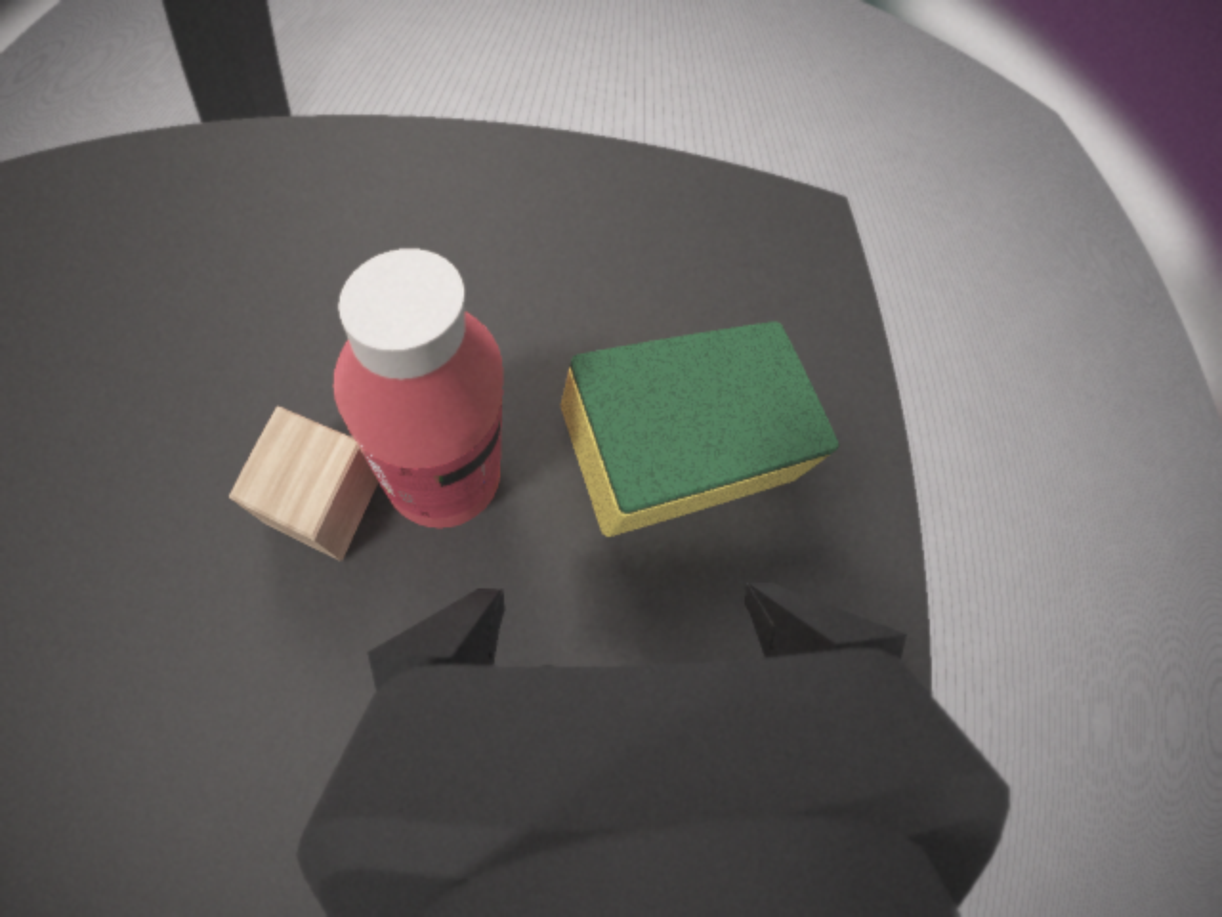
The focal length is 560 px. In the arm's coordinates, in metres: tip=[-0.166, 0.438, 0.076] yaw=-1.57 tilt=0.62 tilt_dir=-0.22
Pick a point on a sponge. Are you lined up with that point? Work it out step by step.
Sponge: pixel (692, 423)
Where the gripper would land, going straight down: (587, 621)
Error right in the image ≈ 0.034 m
Error up in the image ≈ 0.069 m
Image right, in the arm's axes = (cos(yaw), sin(yaw)) = (cos(-1.57), sin(-1.57)) = (0.001, -1.000)
Image up, in the arm's axes = (-sin(yaw), cos(yaw)) = (1.000, 0.001)
Move = error right × image right + error up × image up = 0.034 × (0.001, -1.000) + 0.069 × (1.000, 0.001) = (0.069, -0.034) m
Goal = tip + move = (-0.166, 0.438) + (0.069, -0.034) = (-0.097, 0.404) m
Distance to move = √(0.069² + (-0.034)²) = 0.077 m
Lined up (within 0.02 m)? 0.077 ≥ 0.02, so no
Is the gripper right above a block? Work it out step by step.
Block: pixel (306, 482)
Where the gripper would land, going straight down: (587, 621)
Error right in the image ≈ -0.105 m
Error up in the image ≈ 0.039 m
Image right, in the arm's axes = (cos(yaw), sin(yaw)) = (cos(-1.57), sin(-1.57)) = (0.001, -1.000)
Image up, in the arm's axes = (-sin(yaw), cos(yaw)) = (1.000, 0.001)
Move = error right × image right + error up × image up = -0.105 × (0.001, -1.000) + 0.039 × (1.000, 0.001) = (0.039, 0.105) m
Goal = tip + move = (-0.166, 0.438) + (0.039, 0.105) = (-0.127, 0.543) m
Distance to move = √(0.039² + 0.105²) = 0.112 m
Lined up (within 0.02 m)? 0.112 ≥ 0.02, so no
